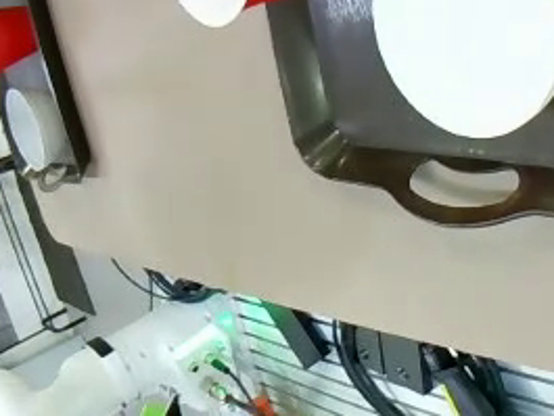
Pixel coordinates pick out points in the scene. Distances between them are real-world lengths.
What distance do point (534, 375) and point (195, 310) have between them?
61.9 cm

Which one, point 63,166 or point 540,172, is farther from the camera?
point 63,166

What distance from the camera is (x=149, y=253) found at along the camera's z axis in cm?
93.5

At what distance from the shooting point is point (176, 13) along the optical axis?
66.8cm

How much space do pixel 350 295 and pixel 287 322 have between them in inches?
15.72

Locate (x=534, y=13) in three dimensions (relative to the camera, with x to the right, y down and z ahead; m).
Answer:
(0.112, -0.087, 0.314)

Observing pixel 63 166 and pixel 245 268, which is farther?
pixel 63 166

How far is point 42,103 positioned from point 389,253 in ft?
1.797

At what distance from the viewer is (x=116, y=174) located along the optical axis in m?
0.922

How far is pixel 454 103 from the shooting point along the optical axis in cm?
36.9

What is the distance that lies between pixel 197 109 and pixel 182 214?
0.146 metres

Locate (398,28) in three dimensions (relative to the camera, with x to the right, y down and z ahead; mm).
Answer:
(61, -93, 381)

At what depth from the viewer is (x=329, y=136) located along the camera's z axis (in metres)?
0.546

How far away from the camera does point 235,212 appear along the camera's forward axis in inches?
28.08

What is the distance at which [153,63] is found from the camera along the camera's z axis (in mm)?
739

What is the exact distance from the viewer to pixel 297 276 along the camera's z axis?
668 millimetres

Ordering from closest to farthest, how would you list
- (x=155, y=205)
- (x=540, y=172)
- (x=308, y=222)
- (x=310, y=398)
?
(x=540, y=172)
(x=308, y=222)
(x=155, y=205)
(x=310, y=398)

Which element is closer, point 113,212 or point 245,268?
point 245,268

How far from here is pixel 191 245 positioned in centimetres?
82.5

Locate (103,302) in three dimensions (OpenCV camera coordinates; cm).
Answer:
(-118.9, 63.3, 506.8)

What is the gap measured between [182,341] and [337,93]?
2.293ft

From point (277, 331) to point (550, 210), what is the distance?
70.8 cm

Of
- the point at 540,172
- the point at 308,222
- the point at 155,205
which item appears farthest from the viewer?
the point at 155,205
